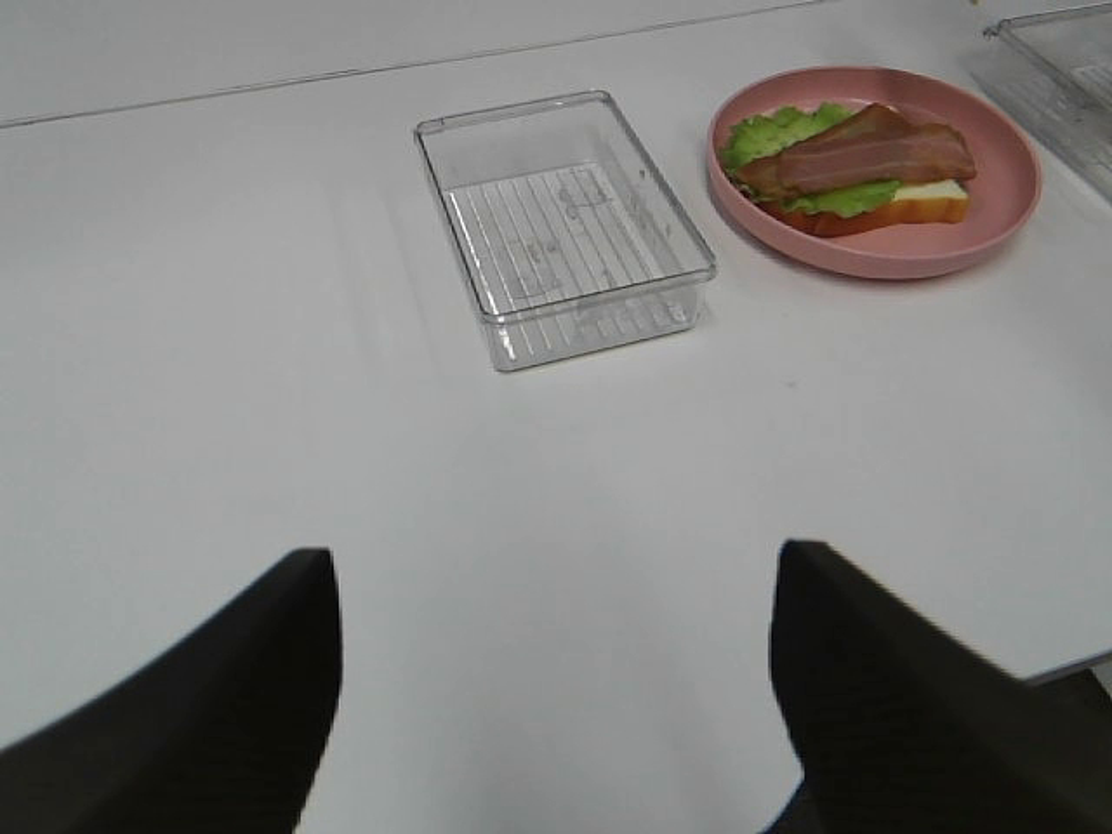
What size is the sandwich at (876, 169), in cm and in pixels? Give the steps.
Physical size ≈ 15.9 cm
Opposite edges: (723, 169), (975, 169)
Size in pixels = 975 − 723 = 252 px
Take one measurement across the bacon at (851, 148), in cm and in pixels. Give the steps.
Physical size ≈ 13.3 cm
Opposite edges: (761, 158), (962, 137)
Size in pixels = √((962 − 761)² + (158 − 137)²) = 202 px
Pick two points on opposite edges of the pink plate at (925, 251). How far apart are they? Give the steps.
Physical size ≈ 20.4 cm
Opposite edges: (708, 163), (1039, 182)
Size in pixels = √((1039 − 708)² + (182 − 163)²) = 332 px
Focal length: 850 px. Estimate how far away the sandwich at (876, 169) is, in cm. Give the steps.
Depth = focal length × physical size ÷ size in pixels = 850 × 15.9 ÷ 252 = 53.6 cm
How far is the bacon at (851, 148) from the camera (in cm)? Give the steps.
Depth = focal length × physical size ÷ size in pixels = 850 × 13.3 ÷ 202 = 56.0 cm
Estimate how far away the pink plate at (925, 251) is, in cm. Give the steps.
Depth = focal length × physical size ÷ size in pixels = 850 × 20.4 ÷ 332 = 52.2 cm
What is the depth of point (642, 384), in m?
0.47
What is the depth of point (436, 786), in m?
0.34
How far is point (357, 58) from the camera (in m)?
0.70
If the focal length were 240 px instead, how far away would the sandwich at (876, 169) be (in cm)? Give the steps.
Depth = focal length × physical size ÷ size in pixels = 240 × 15.9 ÷ 252 = 15.1 cm
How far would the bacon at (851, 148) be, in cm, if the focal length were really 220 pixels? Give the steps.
Depth = focal length × physical size ÷ size in pixels = 220 × 13.3 ÷ 202 = 14.5 cm
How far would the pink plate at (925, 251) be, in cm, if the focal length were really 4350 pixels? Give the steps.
Depth = focal length × physical size ÷ size in pixels = 4350 × 20.4 ÷ 332 = 267.3 cm
